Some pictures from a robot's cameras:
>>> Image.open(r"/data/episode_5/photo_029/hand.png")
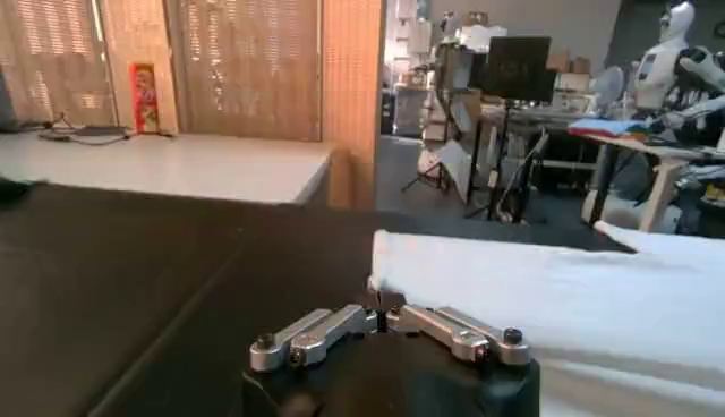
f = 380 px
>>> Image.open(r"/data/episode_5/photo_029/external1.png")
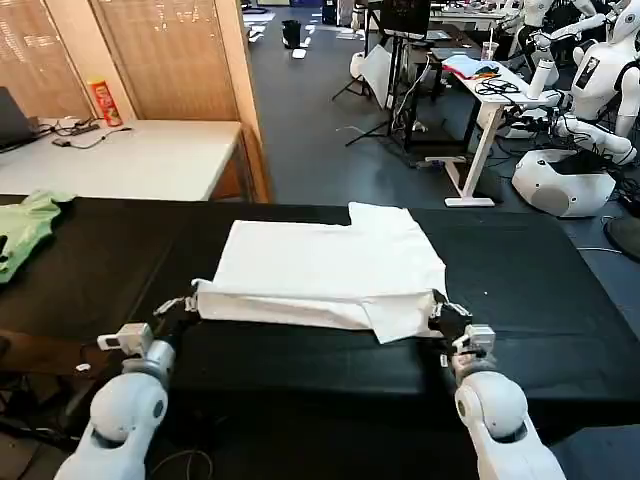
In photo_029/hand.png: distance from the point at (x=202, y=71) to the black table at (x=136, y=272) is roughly 111.1 cm
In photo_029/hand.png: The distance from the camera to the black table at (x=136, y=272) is 40.8 cm.
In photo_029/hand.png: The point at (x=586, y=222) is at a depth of 290.8 cm.
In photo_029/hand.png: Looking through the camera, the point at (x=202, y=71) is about 131.1 cm away.
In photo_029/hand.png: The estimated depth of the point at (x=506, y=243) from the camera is 52.6 cm.
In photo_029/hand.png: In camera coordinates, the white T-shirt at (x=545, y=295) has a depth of 40.1 cm.
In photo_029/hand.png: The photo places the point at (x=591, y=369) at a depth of 29.6 cm.
